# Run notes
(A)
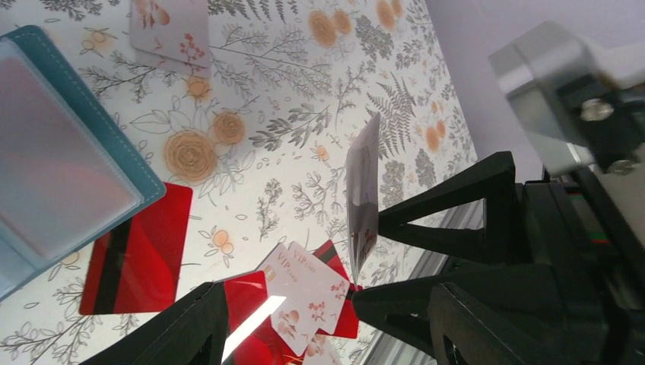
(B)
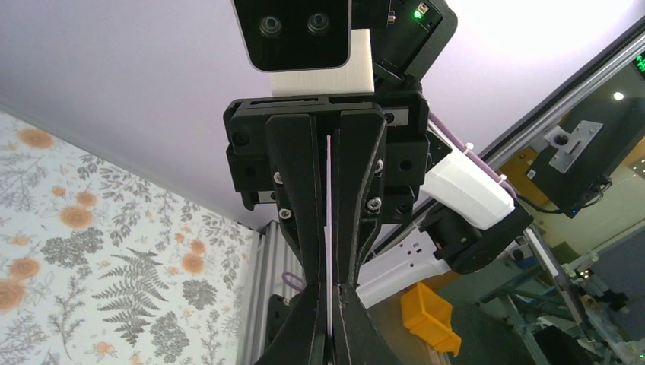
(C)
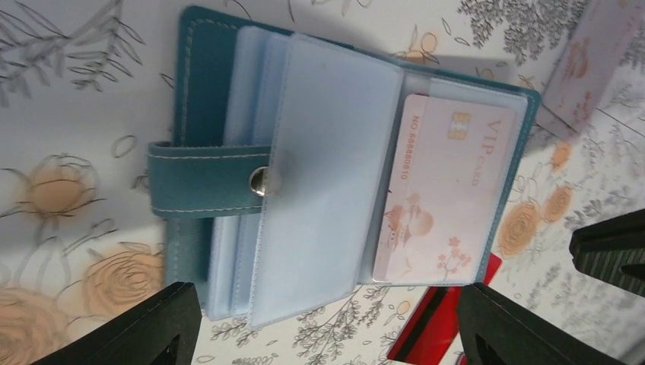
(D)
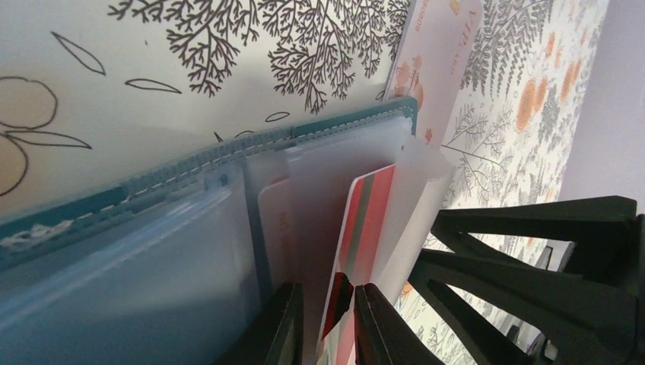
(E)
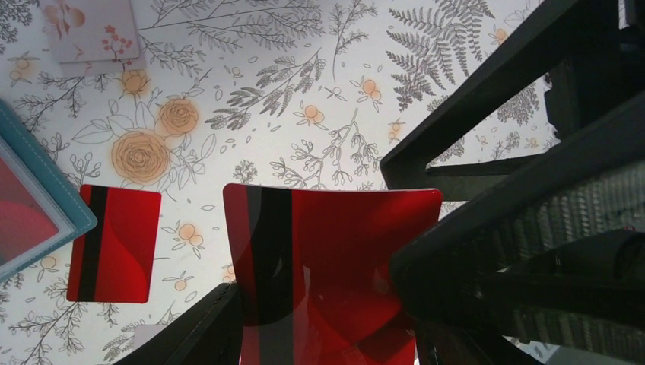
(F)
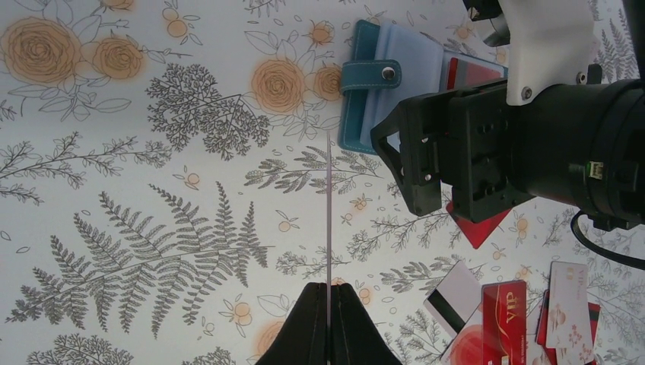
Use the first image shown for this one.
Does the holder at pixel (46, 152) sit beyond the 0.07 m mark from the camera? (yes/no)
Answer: Yes
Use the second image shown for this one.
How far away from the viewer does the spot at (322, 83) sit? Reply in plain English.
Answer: Estimated at 0.157 m.
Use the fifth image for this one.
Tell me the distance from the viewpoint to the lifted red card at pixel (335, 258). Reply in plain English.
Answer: I'd estimate 0.084 m.
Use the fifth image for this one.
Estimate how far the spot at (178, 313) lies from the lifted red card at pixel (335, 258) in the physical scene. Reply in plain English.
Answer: 0.225 m
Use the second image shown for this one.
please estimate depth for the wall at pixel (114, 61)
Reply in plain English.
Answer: Around 0.581 m.
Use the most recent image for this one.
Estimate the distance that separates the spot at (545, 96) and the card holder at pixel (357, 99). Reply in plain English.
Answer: Around 0.128 m.
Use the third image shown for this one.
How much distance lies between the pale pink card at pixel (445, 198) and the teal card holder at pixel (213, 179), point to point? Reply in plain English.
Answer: roughly 0.104 m
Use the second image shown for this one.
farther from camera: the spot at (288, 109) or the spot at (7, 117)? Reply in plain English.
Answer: I'd go with the spot at (7, 117).
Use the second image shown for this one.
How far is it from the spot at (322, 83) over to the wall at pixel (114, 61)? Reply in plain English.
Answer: I get 0.590 m.
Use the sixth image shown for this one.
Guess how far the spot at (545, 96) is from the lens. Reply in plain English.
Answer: Roughly 0.150 m from the viewpoint.
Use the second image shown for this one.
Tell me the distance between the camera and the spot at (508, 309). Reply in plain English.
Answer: The depth is 3.138 m.
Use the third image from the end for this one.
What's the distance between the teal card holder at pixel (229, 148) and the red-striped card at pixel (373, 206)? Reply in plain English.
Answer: ~0.052 m
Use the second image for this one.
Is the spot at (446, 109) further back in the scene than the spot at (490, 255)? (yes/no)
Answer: Yes
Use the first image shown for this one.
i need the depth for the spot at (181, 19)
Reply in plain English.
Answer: Approximately 0.247 m.
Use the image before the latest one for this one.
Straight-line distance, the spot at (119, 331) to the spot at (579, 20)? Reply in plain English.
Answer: Close to 0.314 m.
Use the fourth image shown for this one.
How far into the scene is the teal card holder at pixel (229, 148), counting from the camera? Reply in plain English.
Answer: I'd say 0.077 m.
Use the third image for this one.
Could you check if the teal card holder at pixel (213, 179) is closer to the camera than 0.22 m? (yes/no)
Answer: Yes
